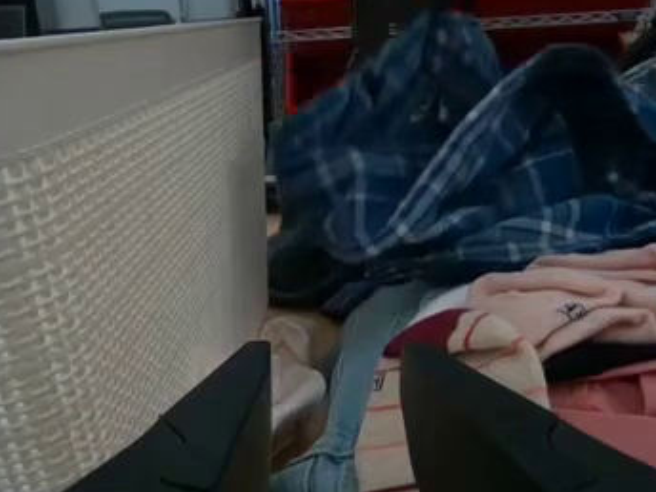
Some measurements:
What's the camera depth reading for the spot at pixel (29, 456)? (in mm) Digits only.

154

Camera-to-spot at pixel (159, 372) range? (in mm) Digits only.

217

Going by depth from the camera, is the spot at pixel (4, 222) the nearer one relative to the spot at pixel (546, 483)? Reply YES or NO.

NO.

Is the spot at pixel (635, 401) farther from the camera than the spot at pixel (504, 460), or is it the other way around?

spot at pixel (635, 401)

